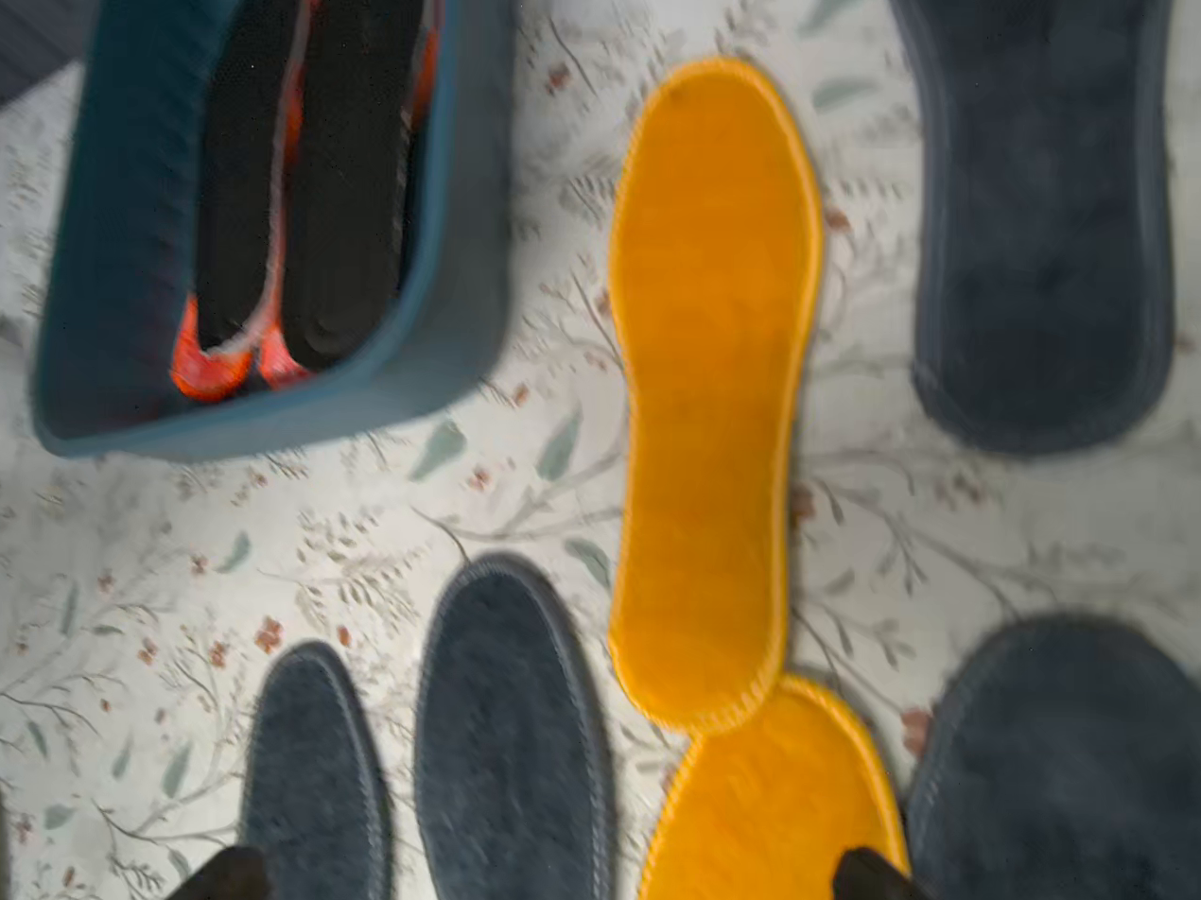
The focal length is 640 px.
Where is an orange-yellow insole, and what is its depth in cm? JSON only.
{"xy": [717, 219], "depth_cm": 23.9}
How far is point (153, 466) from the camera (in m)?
0.378
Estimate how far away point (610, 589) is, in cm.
23.6
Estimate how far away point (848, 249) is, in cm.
22.1
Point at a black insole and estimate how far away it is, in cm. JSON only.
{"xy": [345, 219], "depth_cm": 30.0}
